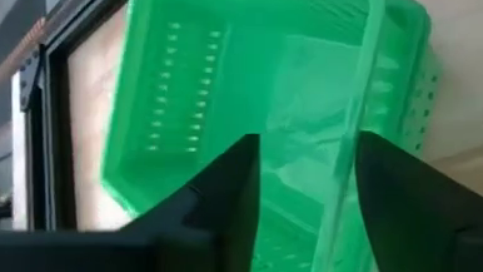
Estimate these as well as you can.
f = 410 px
* **range to the back green basket @ (288, 59) from gripper tips:** 123mm
